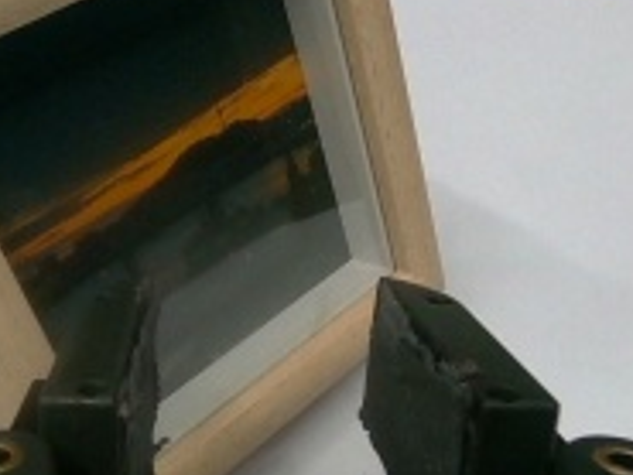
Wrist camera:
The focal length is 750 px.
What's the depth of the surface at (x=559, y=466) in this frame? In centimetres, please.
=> Maybe 7.2 centimetres.
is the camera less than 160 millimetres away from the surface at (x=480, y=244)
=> No.
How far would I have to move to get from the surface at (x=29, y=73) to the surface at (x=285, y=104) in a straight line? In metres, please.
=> About 0.071 metres, straight-line.
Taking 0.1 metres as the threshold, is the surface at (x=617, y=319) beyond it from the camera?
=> Yes.
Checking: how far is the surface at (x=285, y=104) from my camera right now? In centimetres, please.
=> The camera is 16.7 centimetres from the surface at (x=285, y=104).
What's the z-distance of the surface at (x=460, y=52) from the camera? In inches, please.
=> About 12.6 inches from the camera.
